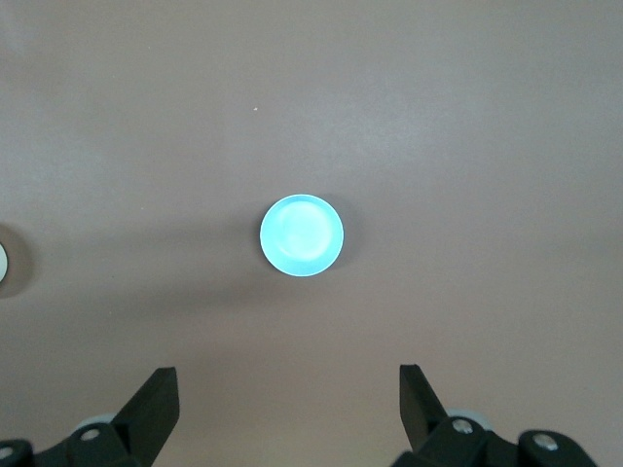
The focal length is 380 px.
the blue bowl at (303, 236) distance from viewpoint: 23 in
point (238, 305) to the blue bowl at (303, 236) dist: 6 in
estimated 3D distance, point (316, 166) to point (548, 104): 14 in
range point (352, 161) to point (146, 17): 14 in
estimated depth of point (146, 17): 21 in
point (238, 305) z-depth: 24 in
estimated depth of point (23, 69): 21 in
